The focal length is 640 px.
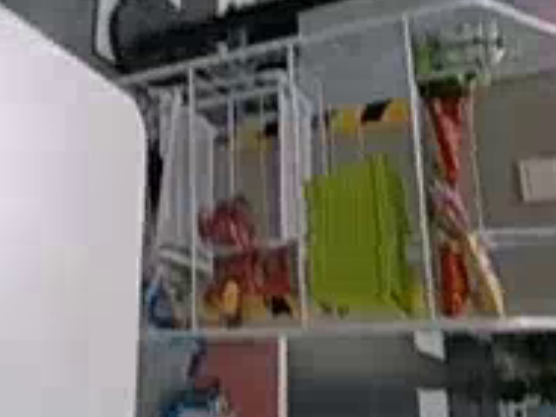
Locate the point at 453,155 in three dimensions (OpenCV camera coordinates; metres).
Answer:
(0.375, -0.115, 1.451)

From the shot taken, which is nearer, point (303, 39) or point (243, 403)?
point (303, 39)

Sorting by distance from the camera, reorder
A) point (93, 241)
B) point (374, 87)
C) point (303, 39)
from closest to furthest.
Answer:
point (93, 241), point (303, 39), point (374, 87)

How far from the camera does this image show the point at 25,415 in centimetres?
41.1

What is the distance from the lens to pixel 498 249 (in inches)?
79.62

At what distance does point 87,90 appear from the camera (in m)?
0.52

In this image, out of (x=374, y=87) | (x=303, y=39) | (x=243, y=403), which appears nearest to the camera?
(x=303, y=39)

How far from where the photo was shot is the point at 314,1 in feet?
6.27

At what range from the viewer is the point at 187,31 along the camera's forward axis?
2.08 metres

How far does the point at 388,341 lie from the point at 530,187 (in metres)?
3.57

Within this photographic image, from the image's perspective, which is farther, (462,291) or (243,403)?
(243,403)

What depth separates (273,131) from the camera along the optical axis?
236.3 cm

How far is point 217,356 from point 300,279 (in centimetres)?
119.8

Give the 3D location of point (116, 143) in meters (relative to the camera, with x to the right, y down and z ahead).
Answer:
(-0.141, -0.057, 0.547)

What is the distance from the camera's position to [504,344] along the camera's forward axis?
13214mm

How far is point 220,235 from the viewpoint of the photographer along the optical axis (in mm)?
1564

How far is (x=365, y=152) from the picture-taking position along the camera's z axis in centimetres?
221.8

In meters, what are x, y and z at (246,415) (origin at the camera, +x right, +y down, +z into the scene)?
(-0.139, 0.891, 2.744)

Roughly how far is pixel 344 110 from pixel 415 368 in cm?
458.8

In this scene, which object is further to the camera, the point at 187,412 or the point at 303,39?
the point at 187,412

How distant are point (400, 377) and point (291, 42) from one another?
465.4 centimetres

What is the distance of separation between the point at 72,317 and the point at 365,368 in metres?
4.35

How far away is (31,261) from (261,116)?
1.98m
